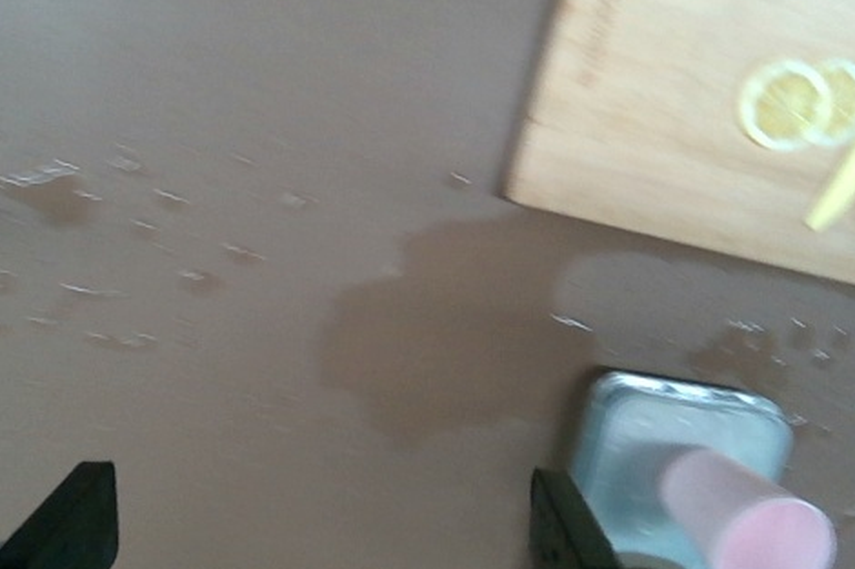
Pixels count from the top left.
how far from the pink cup are the gripper tips right now
Use metres. Just the number.
0.376

